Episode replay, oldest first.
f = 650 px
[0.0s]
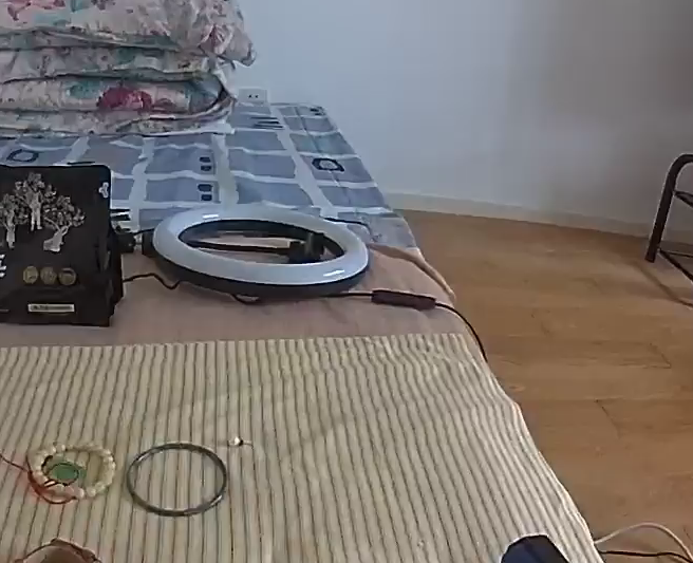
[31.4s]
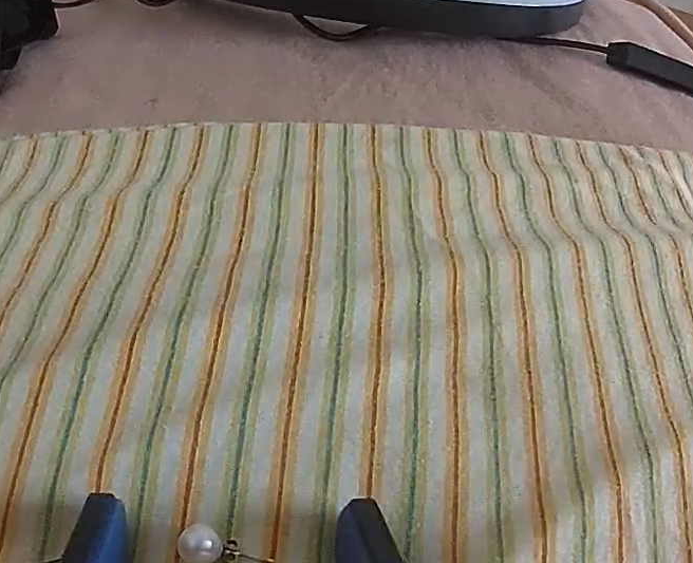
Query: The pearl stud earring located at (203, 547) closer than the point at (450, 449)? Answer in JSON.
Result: {"answer": true}
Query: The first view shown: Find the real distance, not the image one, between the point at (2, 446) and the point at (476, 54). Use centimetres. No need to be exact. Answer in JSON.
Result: {"answer_cm": 176}
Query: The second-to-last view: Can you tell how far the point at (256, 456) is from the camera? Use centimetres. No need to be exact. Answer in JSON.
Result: {"answer_cm": 46}
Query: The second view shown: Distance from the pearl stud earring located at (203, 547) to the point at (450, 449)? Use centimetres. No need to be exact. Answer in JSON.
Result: {"answer_cm": 6}
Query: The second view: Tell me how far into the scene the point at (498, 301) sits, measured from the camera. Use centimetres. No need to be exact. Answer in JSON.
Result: {"answer_cm": 16}
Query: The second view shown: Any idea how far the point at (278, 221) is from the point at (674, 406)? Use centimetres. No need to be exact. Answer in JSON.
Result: {"answer_cm": 12}
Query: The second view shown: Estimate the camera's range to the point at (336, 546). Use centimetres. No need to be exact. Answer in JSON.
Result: {"answer_cm": 11}
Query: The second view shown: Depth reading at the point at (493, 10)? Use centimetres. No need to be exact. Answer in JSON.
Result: {"answer_cm": 27}
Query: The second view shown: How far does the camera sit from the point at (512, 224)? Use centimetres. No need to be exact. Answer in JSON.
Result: {"answer_cm": 19}
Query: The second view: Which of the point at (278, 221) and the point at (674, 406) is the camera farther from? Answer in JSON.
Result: {"answer": "point at (278, 221)"}
